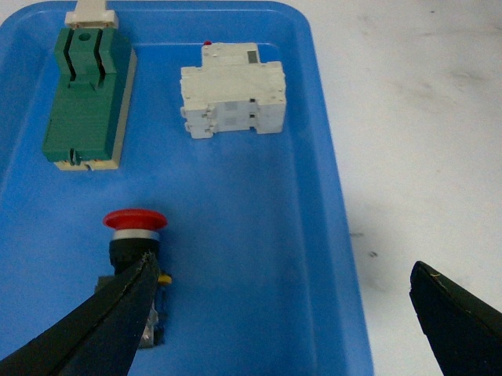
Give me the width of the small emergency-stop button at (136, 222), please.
1.2 cm
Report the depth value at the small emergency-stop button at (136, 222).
18.4 cm
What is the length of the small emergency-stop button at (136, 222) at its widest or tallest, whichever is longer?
3.6 cm
